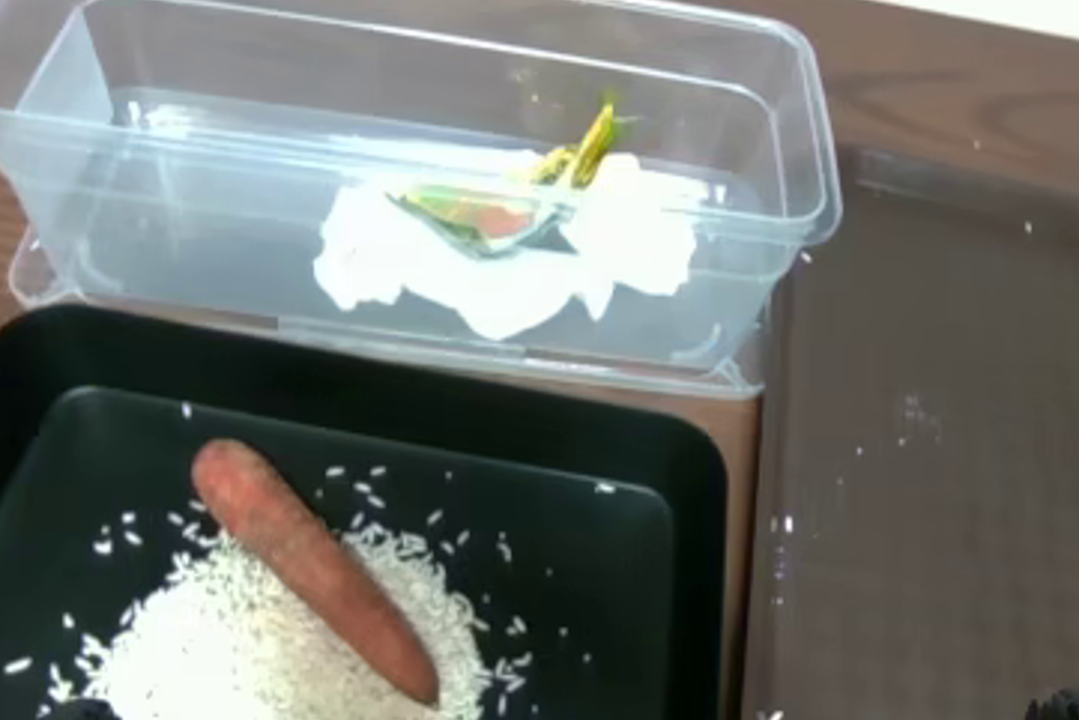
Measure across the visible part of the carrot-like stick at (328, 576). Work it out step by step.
Actual size ≈ 11.9 cm
Edges: (201, 449), (438, 686)
Size in pixels = √((438 - 201)² + (686 - 449)²) = 335 px
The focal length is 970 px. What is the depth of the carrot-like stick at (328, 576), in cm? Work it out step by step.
Distance = focal length · actual size / size in pixels = 970 · 11.9 / 335 = 34.5 cm
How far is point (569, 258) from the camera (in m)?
0.376
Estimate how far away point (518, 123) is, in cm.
46.0
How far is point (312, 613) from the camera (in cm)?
33.9
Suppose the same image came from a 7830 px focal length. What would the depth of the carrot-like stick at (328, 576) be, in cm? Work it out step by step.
Distance = focal length · actual size / size in pixels = 7830 · 11.9 / 335 = 278.1 cm
